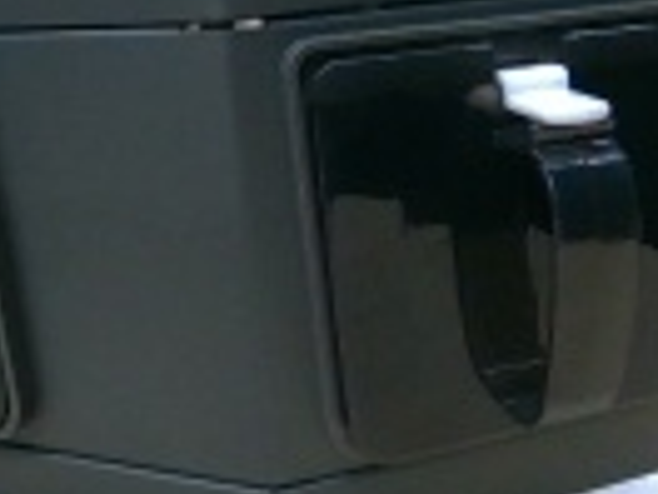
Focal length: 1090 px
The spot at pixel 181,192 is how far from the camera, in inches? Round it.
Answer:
5in.
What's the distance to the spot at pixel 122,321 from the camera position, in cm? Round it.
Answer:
13cm.
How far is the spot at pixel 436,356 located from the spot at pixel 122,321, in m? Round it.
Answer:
0.04m.
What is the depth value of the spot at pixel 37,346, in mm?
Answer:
135mm.
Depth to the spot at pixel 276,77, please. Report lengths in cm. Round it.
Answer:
11cm.
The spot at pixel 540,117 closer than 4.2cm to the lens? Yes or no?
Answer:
No.
